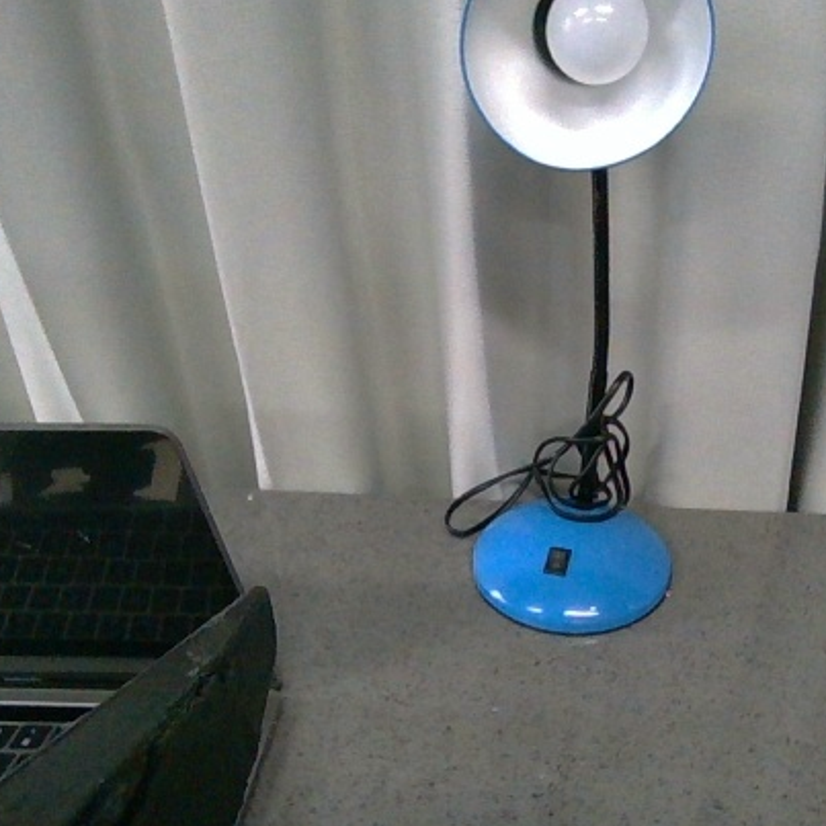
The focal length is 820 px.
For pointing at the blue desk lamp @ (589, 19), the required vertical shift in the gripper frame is up.
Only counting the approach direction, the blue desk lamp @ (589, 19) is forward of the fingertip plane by 334 mm.
